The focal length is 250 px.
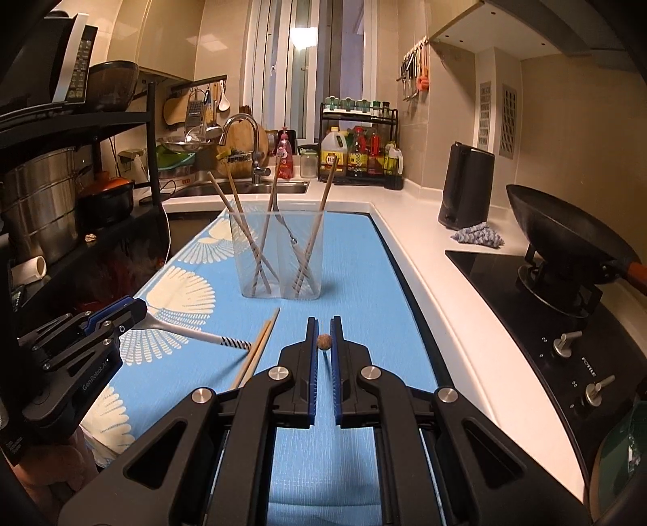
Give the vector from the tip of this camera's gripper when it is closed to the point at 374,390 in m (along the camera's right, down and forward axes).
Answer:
(0.015, 0.004, -0.057)

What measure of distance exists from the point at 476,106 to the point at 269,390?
3.719 feet

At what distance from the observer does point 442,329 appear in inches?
11.48

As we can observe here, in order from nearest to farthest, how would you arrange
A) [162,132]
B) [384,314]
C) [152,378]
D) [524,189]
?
[152,378]
[384,314]
[524,189]
[162,132]

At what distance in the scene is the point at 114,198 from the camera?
0.59m

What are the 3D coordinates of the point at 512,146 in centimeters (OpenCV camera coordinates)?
(72.5, -45.4, 66.1)

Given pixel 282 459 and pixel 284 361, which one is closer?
pixel 284 361

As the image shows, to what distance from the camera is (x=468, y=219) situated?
596 mm

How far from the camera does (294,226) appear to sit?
363mm

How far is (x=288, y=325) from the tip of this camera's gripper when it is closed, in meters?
0.24

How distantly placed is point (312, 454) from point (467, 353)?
0.661 ft

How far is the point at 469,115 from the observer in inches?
29.18

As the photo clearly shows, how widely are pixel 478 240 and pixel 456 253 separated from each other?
137 millimetres

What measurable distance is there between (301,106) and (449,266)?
1.29m

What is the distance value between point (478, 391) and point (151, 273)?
1.13m

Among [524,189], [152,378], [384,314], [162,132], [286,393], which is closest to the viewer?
[286,393]

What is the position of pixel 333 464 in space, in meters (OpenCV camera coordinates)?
(0.010, 0.190, 0.181)

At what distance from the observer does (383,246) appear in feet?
2.06

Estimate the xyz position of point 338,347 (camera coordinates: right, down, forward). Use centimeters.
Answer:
(0.6, 3.3, 9.6)

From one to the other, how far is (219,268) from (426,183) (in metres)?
0.81

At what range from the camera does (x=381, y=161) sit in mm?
1167

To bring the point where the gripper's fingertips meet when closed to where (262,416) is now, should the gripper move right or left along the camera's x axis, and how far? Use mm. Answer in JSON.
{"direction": "left", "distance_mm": 18}

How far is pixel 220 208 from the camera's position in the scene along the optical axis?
832mm

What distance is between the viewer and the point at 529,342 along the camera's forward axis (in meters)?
0.23

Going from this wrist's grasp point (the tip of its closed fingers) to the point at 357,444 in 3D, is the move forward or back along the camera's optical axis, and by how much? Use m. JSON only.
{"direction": "forward", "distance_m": 0.071}

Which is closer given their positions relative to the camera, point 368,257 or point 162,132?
point 368,257

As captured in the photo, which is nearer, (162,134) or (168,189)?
(168,189)
